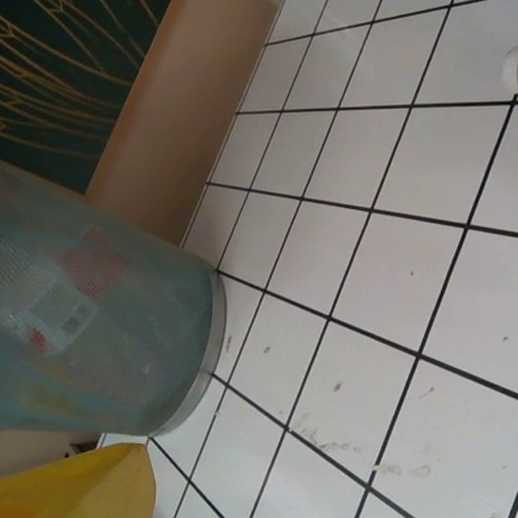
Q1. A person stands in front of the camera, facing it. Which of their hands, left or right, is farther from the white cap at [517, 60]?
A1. right

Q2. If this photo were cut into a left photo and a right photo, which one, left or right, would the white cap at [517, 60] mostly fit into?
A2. right

